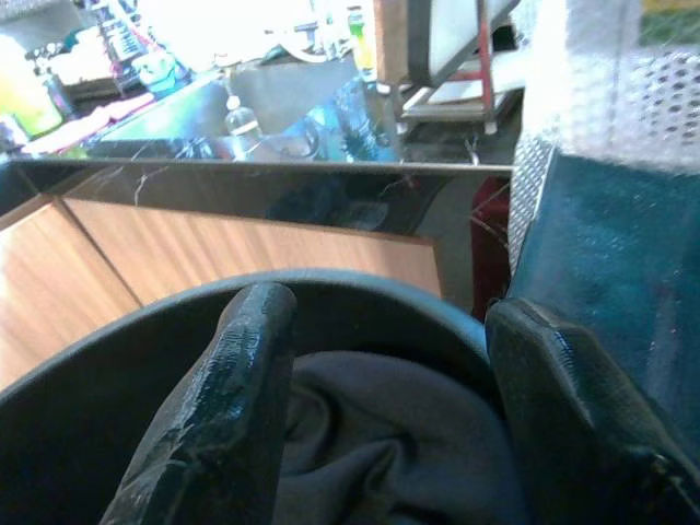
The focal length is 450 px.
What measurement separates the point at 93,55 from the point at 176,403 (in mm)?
1570

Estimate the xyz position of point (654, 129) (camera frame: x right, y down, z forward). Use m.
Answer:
(0.152, -0.067, 0.223)

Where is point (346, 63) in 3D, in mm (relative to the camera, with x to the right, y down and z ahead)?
(-16, -391, 875)

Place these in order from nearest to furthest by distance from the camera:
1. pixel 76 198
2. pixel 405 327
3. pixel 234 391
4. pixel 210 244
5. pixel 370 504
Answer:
pixel 234 391
pixel 370 504
pixel 405 327
pixel 210 244
pixel 76 198

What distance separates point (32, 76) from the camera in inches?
46.46

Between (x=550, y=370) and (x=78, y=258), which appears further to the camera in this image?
(x=78, y=258)

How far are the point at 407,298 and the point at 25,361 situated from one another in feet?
4.193

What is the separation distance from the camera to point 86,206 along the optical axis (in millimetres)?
1034

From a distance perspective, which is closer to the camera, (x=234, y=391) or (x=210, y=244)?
(x=234, y=391)

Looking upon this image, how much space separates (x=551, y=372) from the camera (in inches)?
2.76

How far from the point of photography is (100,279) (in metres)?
1.241

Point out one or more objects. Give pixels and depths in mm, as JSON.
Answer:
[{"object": "dark grey cloth", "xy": [382, 439], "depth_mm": 166}]

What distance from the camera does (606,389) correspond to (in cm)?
6.3

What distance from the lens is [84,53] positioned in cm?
130.7

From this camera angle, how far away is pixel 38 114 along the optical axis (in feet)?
3.823

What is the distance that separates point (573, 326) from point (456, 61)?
0.422 metres

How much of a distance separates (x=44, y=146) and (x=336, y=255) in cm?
85.8

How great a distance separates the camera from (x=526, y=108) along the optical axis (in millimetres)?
296
